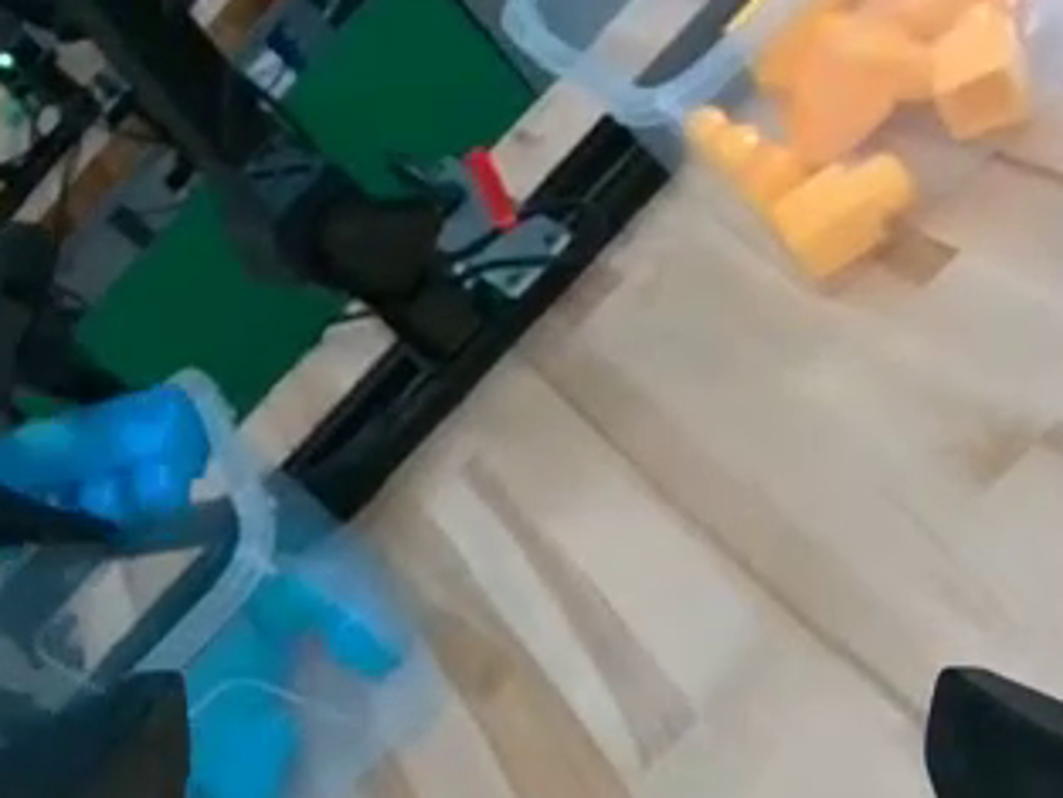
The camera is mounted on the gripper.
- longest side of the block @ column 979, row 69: 60 mm
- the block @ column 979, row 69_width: 38 mm
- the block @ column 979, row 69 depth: 482 mm
